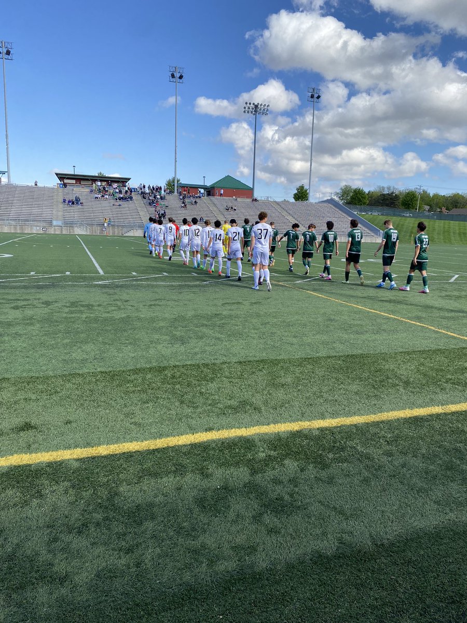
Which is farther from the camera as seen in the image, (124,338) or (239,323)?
(239,323)

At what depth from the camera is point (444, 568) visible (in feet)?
7.14

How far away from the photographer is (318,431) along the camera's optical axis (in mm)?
3607

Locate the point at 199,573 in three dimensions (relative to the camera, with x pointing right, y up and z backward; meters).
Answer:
(-0.17, -1.31, -2.12)

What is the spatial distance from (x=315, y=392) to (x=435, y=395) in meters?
1.26

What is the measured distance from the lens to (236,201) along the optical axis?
201 ft

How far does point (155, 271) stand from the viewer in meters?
14.8

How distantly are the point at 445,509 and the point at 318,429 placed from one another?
1185 mm

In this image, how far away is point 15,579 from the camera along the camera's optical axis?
81.5 inches

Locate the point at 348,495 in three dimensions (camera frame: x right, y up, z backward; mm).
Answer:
(750, -1201, -2768)

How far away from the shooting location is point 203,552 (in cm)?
226

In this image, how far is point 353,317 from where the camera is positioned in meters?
8.23

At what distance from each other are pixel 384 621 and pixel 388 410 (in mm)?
2374

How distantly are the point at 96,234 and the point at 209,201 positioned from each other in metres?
19.9

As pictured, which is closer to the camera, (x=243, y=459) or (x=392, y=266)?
(x=243, y=459)

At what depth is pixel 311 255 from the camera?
50.5 feet

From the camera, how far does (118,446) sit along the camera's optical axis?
3.27 m

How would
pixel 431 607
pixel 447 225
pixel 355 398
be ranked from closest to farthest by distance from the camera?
pixel 431 607 < pixel 355 398 < pixel 447 225

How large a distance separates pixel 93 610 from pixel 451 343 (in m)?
6.19

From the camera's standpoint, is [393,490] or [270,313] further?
[270,313]

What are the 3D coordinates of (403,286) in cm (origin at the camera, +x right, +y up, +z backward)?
(491, 71, -1226)

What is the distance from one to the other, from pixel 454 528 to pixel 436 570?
0.41 metres

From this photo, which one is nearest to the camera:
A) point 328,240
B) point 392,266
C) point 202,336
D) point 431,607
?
point 431,607
